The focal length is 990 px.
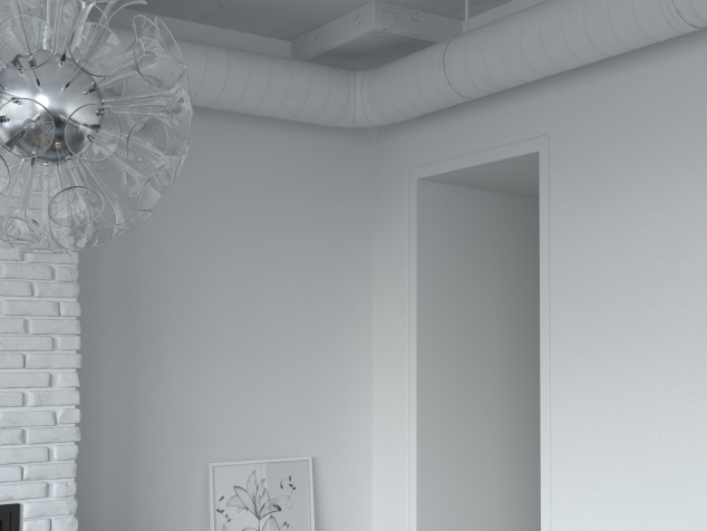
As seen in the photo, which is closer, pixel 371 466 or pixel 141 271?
pixel 141 271

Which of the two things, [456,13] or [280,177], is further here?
[280,177]

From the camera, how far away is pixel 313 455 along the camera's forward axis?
18.2 feet

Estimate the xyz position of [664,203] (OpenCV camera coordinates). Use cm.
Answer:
(129, -26, 419)

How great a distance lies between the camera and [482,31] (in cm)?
456

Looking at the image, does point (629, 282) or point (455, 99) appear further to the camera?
point (455, 99)

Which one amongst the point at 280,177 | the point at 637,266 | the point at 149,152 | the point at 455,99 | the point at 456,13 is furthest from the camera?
the point at 280,177

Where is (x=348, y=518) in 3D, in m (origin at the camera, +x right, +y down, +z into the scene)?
(-0.03, 1.46, 5.65)

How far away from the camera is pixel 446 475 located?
557cm

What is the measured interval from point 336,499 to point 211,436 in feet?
2.92

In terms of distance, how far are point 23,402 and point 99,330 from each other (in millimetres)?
856

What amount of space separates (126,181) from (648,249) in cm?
277

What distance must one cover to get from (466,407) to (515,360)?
1.54 feet

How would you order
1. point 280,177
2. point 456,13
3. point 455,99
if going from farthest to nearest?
point 280,177 → point 456,13 → point 455,99

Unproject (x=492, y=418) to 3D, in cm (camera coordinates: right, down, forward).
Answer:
(81, 90, 580)

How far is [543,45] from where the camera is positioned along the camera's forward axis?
4234 mm

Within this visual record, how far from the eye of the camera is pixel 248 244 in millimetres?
5402

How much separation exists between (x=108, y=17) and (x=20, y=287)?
97.2 inches

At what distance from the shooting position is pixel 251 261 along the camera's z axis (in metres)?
5.41

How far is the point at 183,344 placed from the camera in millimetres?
5137

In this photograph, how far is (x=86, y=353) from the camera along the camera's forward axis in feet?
15.9

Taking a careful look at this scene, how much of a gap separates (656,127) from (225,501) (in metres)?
2.83

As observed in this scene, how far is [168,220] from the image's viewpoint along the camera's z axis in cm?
514
